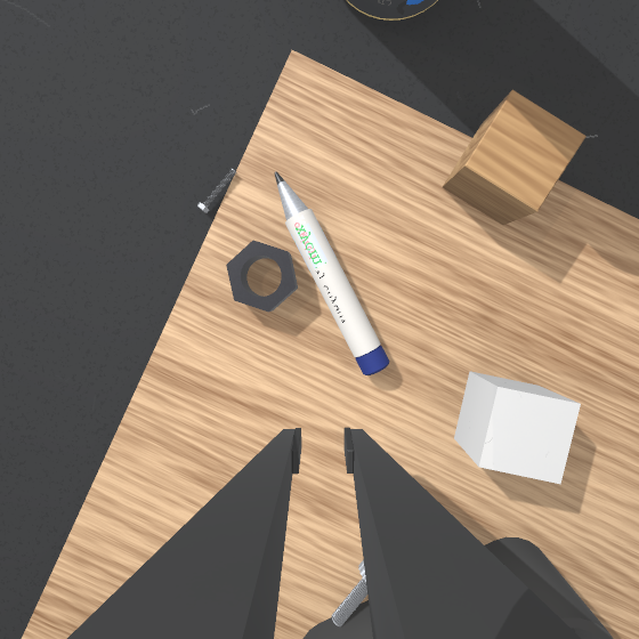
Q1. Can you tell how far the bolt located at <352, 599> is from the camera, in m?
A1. 0.181 m

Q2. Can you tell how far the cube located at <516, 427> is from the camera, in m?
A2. 0.153 m

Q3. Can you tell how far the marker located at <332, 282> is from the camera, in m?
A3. 0.170 m

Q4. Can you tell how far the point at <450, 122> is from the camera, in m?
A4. 0.179 m

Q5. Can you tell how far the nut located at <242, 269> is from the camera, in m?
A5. 0.171 m

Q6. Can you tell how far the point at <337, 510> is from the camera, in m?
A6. 0.188 m

